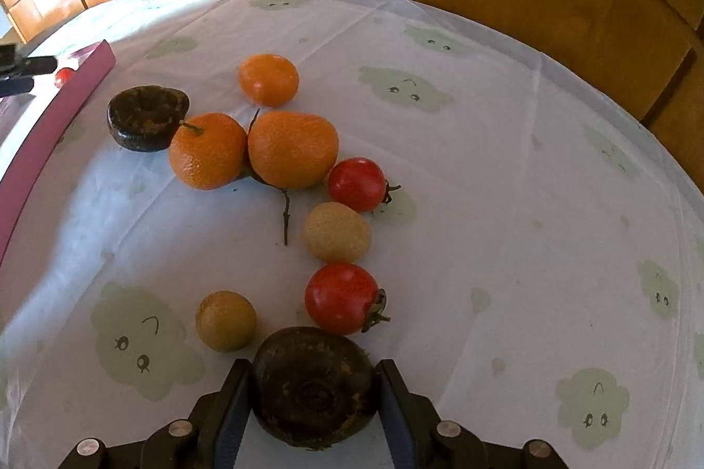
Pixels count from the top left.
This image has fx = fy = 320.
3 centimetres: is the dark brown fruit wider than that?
yes
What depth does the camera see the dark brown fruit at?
~9.8 centimetres
